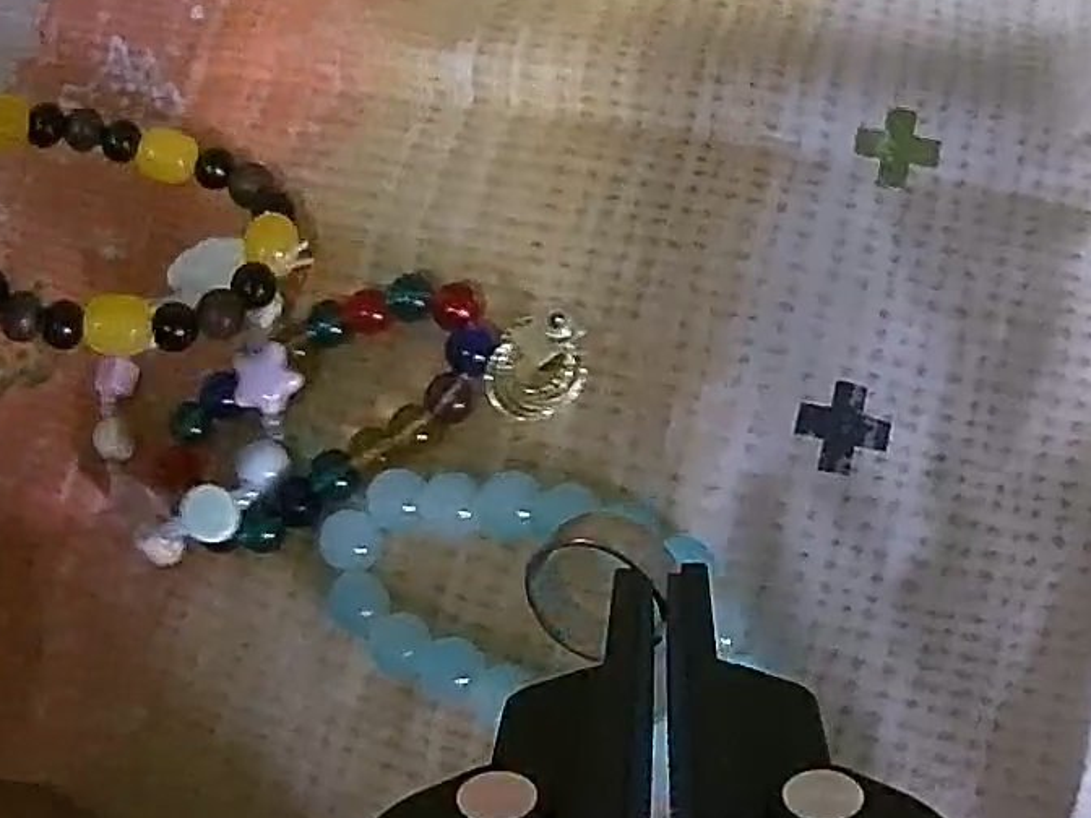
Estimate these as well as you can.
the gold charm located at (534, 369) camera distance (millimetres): 184
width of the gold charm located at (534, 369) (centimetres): 2
